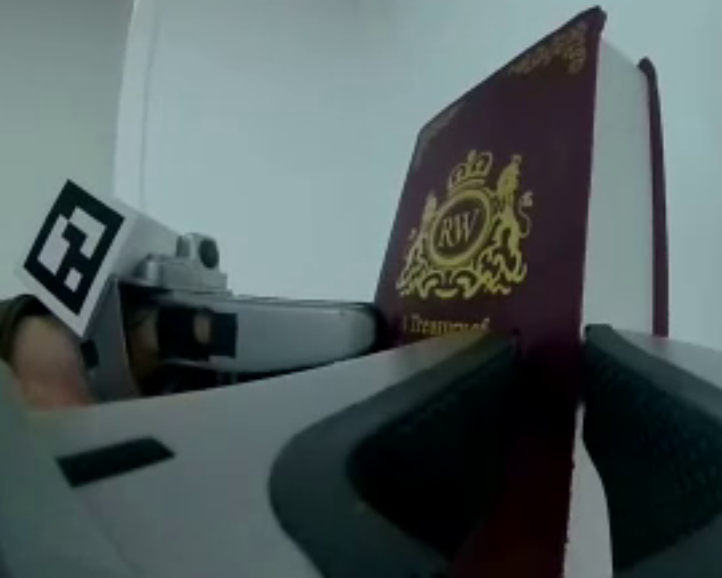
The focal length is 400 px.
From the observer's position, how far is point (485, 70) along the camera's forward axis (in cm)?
101.7

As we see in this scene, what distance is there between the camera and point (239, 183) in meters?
1.601

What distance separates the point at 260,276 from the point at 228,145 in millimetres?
492

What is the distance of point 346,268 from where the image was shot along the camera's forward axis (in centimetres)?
173.8

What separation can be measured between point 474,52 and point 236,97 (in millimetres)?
974

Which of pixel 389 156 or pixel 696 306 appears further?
pixel 389 156

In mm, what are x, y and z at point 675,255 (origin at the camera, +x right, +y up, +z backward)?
(584, 22, -634)

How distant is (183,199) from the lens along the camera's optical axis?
1566 mm

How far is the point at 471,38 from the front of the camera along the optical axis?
104.1 centimetres

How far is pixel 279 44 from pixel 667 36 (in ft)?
5.018

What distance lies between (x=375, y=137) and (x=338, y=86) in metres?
0.273

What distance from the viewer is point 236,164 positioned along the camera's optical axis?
62.66 inches

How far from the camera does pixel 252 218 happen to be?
1622mm

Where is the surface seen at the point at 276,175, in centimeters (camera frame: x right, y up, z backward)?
(-33.8, 41.4, -163.3)

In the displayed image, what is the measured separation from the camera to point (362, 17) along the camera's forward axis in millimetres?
1656

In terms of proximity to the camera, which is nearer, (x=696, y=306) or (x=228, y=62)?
(x=696, y=306)
